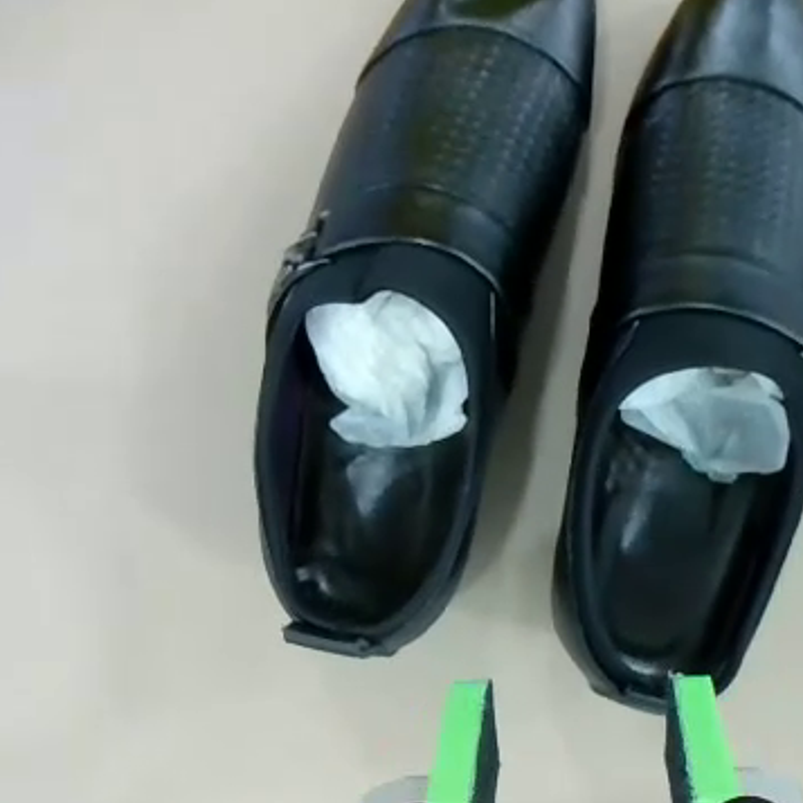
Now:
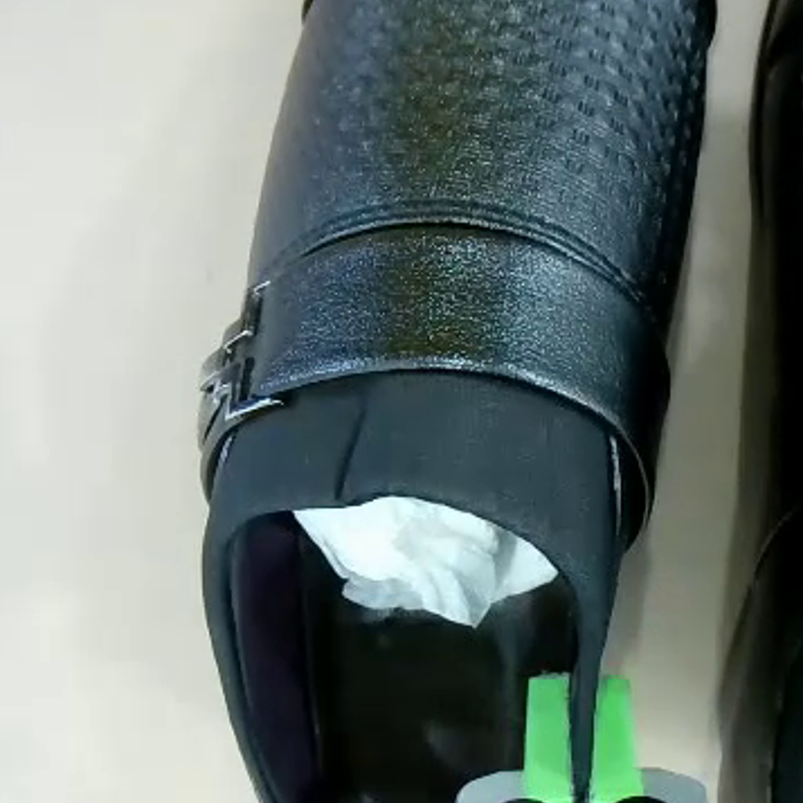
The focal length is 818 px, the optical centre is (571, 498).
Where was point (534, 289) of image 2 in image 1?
[471, 217]
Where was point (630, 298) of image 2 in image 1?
[511, 234]
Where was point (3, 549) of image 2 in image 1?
[86, 408]
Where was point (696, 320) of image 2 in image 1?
[582, 298]
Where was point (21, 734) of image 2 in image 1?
[55, 562]
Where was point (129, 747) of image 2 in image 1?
[142, 575]
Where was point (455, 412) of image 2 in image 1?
[425, 258]
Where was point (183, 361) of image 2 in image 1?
[253, 288]
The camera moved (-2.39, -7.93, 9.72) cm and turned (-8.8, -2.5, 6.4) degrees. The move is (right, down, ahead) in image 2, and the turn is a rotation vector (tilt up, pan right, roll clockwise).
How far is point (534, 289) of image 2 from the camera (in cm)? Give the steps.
Same point in image 1: (471, 217)
Lens distortion: too large to triangulate
Depth ≈ 10.7 cm
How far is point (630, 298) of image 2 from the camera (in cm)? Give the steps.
Same point in image 1: (511, 234)
Lens distortion: too large to triangulate
Depth ≈ 11.7 cm
